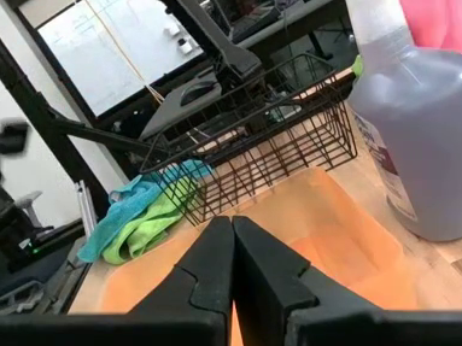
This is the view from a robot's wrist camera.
can u tell if the spray bottle is left or right of gripper
Tell me briefly. Confirmed: right.
In the gripper frame, how far must I translate up or down so I'm aligned with the spray bottle? Answer in a sentence. Offset is 4 mm up.
How much distance separates the camera from the spray bottle? Tell me briefly. Depth: 261 mm.
